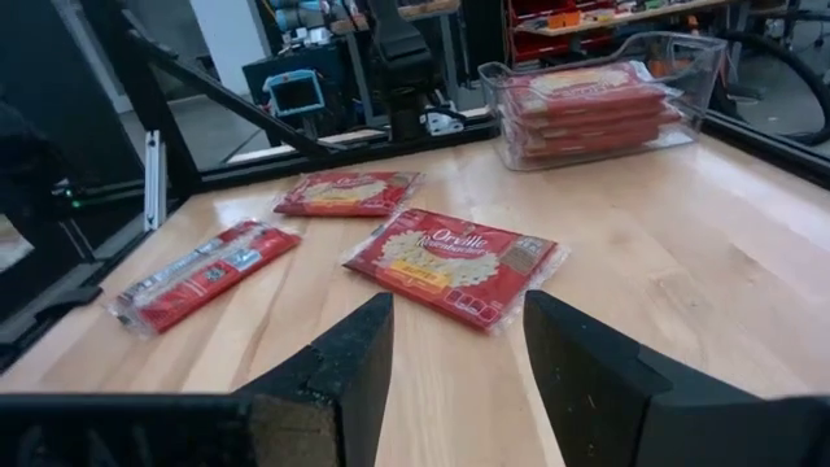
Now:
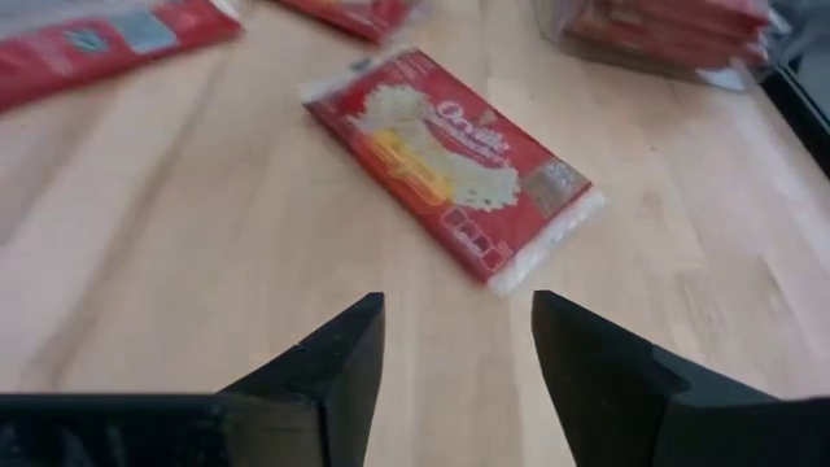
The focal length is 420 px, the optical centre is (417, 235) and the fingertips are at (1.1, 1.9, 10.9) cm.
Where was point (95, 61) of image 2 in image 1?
[218, 283]
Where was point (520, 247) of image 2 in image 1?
[509, 300]
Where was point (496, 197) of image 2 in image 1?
[482, 274]
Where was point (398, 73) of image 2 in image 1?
[401, 226]
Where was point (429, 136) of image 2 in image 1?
[429, 254]
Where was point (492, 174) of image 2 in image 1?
[477, 261]
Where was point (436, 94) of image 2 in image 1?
[429, 228]
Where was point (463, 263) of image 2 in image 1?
[466, 323]
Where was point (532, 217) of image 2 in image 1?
[513, 278]
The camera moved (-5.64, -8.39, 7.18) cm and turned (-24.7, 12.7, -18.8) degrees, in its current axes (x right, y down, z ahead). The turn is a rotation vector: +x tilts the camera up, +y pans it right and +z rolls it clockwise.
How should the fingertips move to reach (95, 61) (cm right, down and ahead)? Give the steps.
Same point in image 1: (218, 283)
Lens distortion: small
Corrected for the turn = (218, 283) rotated by (24.7, -12.7, 18.8) degrees = (91, -12)
Shift in y = -12 − 61 = -73 px
Pixels from centre = -12 − 235 = -247 px
Depth = (focal length × move down − pixels from centre × move ahead) / shift = (420 × (-8.39) − (-247) × 7.18) / (-73) = (-3523.8 − (-1773.46)) / (-73) = -1750.34 / (-73) = 24.0 cm
Right of the camera ≈ -18.6 cm
Down from the camera ≈ -10.1 cm
Offset = (right, down, depth) − fingertips = (-18.6, -10.1, 24.0) − (1.1, 1.9, 10.9) = (-19.7, -12.0, 13.1) cm
Between the fingers? no
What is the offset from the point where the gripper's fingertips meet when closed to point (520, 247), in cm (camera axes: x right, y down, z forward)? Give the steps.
Same point in image 1: (509, 300)
Lens distortion: small
Corrected for the turn = (509, 300) rotated by (24.7, -12.7, 18.8) degrees = (420, 130)
Shift in y = 130 − 247 = -117 px
Pixels from centre = 130 − 235 = -105 px
Depth = (focal length × move down − pixels from centre × move ahead) / shift = (420 × (-8.39) − (-105) × 7.18) / (-117) = (-3523.8 − (-753.9)) / (-117) = -2769.9 / (-117) = 23.7 cm
Right of the camera = (x − centre x) × depth / focal length = (520 − 417) × 23.7 / 420 = 5.8 cm
Down from the camera = (y − centre y) × depth / focal length = (247 − 235) × 23.7 / 420 = 0.7 cm
Offset = (right, down, depth) − fingertips = (5.8, 0.7, 23.7) − (1.1, 1.9, 10.9) = (4.7, -1.2, 12.8) cm
Between the fingers? no
